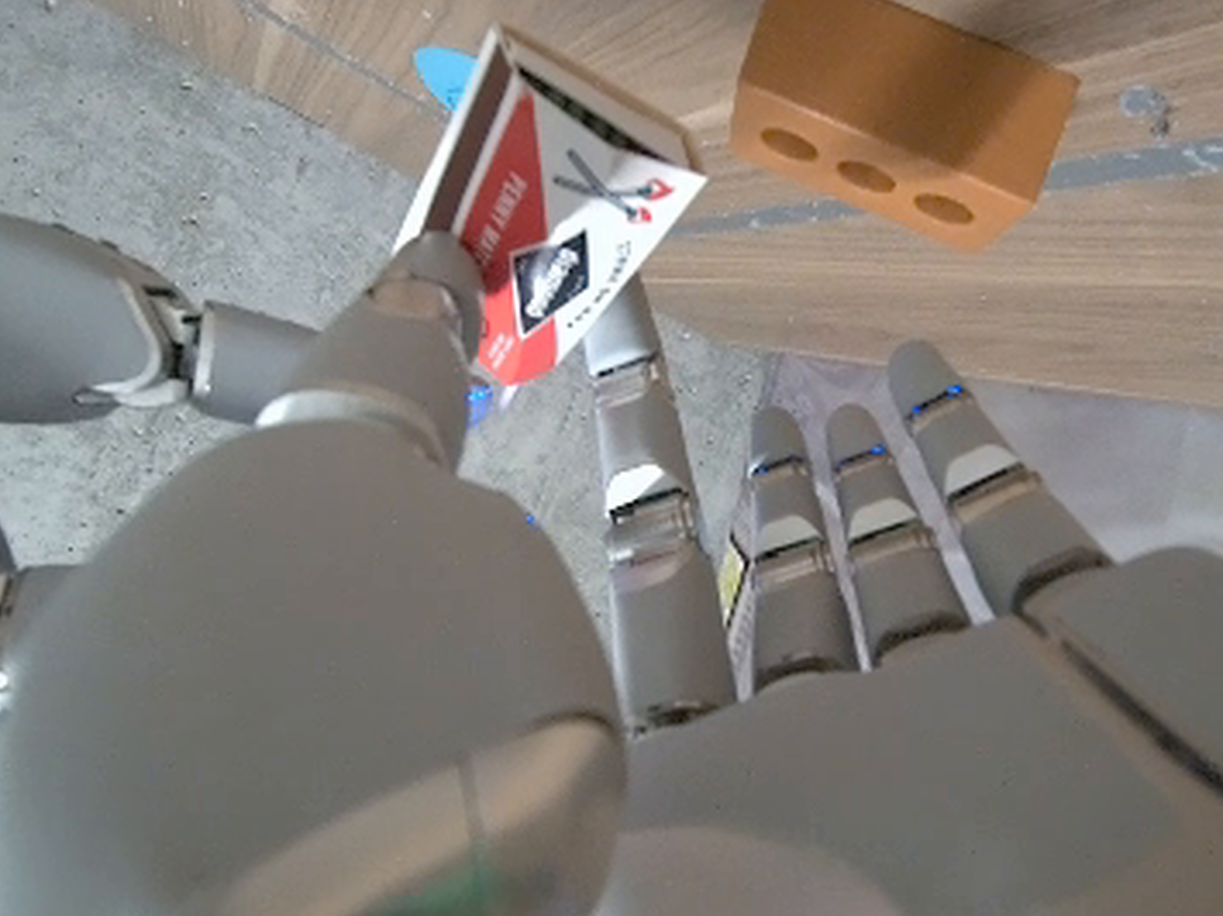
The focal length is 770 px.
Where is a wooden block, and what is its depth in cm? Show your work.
Position in the image: (907, 105)
Endpoints: (748, 54), (1049, 174)
Size in the image = sqrt((1049 - 748)^2 + (174 - 54)^2) = 324 px
Actual size ≈ 10.0 cm
Distance from the camera = focal length * actual size / size in the image = 770 * 10.0 / 324 = 23.8 cm
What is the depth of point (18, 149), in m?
0.599
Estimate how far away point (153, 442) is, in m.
0.663
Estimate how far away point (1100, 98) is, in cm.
23.8
